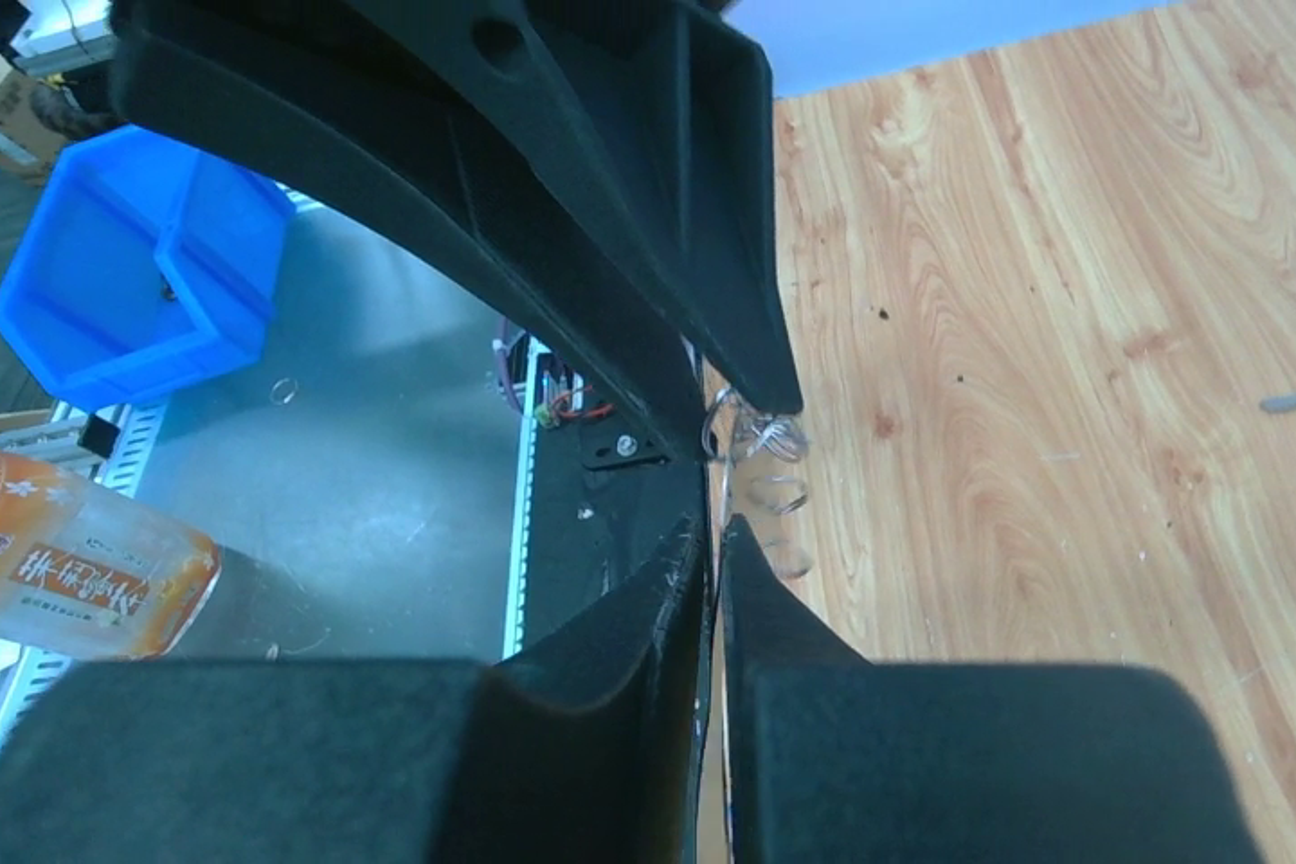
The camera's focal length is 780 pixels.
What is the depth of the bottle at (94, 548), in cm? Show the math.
True span ≈ 10.2 cm
Edges: (66, 655), (110, 489)
Span in the image = √((110 − 66)² + (655 − 489)²) = 172 px
Distance = focal length × true span ÷ span in the image = 780 × 10.2 ÷ 172 = 46.3 cm
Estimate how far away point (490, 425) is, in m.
0.561
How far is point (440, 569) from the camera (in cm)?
50.8
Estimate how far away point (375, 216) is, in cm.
14.4
